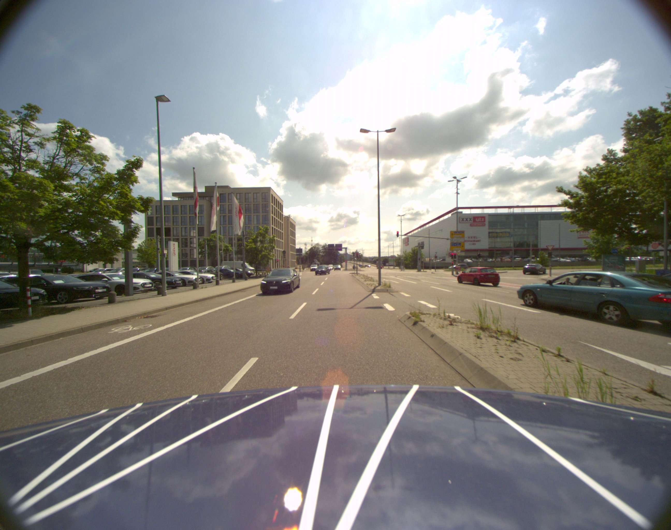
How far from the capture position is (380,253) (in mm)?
15155

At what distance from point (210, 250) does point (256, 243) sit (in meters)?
16.5

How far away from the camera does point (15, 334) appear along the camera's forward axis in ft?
19.7

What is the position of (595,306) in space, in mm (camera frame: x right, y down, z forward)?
(7228, 1089, 6584)

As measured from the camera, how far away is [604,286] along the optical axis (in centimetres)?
677

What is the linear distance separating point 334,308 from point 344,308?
0.38m

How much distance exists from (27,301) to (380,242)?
15.5 meters

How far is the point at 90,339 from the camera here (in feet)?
19.7

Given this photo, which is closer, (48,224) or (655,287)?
(655,287)

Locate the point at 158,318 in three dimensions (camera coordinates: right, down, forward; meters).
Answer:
(-6.37, 1.80, 8.40)

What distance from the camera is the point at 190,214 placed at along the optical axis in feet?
250

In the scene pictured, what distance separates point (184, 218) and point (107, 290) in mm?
74742

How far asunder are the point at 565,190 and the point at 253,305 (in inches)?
1211

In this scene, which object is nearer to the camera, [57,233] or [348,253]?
[57,233]

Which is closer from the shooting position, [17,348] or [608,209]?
[17,348]

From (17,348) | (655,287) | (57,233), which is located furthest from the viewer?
(57,233)

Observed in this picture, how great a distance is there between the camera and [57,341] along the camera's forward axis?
18.6ft

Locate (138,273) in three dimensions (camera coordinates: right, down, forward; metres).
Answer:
(-14.29, 0.46, 16.99)

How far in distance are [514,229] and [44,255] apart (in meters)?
58.7

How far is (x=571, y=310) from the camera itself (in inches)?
287

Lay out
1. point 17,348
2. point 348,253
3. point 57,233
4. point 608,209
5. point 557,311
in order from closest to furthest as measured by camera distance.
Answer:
1. point 17,348
2. point 557,311
3. point 57,233
4. point 608,209
5. point 348,253

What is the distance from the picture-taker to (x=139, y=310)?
30.0 ft

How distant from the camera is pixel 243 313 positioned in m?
8.71
